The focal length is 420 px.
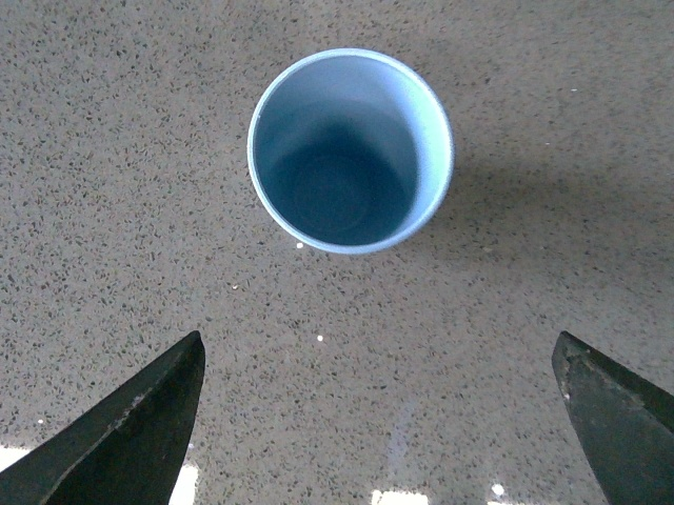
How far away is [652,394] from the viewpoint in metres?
0.076

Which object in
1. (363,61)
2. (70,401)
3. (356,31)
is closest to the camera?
(363,61)

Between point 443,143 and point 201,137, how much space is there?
0.160 m

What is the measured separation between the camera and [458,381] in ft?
0.859

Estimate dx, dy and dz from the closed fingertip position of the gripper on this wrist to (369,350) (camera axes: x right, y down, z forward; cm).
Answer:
(1.1, 3.5, 15.7)

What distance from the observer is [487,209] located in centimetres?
27.0

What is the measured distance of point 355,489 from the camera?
9.95 inches

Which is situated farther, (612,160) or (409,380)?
(612,160)

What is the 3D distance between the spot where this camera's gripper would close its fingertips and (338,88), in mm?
121

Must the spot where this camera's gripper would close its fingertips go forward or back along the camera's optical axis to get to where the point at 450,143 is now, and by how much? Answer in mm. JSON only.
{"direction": "forward", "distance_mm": 57}

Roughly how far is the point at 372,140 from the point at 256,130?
3.44 inches

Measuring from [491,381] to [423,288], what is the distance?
0.072m

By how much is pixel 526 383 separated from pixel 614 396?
0.667 feet

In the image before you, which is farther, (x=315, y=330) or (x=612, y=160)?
(x=612, y=160)

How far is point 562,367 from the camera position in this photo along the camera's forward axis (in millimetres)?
97

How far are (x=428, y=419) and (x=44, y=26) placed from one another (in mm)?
335

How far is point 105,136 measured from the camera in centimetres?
25.2

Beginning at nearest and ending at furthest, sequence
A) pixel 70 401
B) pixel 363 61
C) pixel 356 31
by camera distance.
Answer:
1. pixel 363 61
2. pixel 70 401
3. pixel 356 31

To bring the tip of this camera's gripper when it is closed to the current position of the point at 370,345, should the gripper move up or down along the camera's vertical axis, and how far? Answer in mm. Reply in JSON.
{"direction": "down", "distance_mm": 32}

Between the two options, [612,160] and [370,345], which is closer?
[370,345]

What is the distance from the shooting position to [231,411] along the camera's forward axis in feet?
0.819

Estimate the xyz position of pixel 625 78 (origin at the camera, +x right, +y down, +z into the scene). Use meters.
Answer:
(0.197, -0.123, 0.284)

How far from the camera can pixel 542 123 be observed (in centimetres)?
27.7

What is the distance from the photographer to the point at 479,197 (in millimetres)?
270

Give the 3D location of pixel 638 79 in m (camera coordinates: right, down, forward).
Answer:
(0.207, -0.123, 0.285)

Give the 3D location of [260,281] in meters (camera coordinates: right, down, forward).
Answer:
(-0.046, 0.014, 0.256)

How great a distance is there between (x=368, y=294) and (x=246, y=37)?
0.178 m
